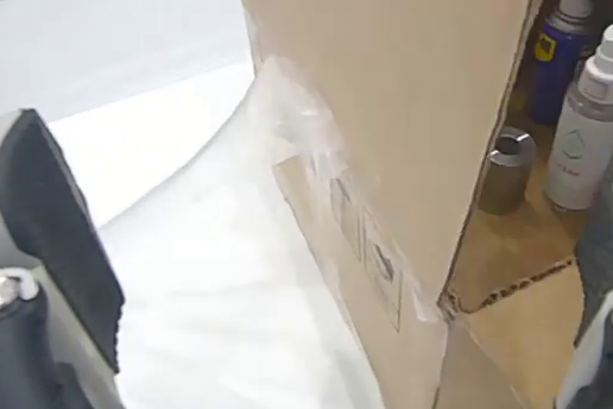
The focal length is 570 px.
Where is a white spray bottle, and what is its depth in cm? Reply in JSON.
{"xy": [594, 120], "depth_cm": 34.0}
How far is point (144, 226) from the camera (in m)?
0.420
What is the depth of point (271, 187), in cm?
43.9
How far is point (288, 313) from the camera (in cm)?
36.2
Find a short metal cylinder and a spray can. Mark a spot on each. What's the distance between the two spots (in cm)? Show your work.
Short metal cylinder: pixel (511, 171), depth ≈ 37.2 cm
Spray can: pixel (564, 37), depth ≈ 40.3 cm
Gap across the image ≈ 10.5 cm
Depth gap = 40.3 − 37.2 = 3.1 cm
Total distance = √(gap across the image² + depth gap²) = √(10.5² + 3.1²) = 10.9 cm
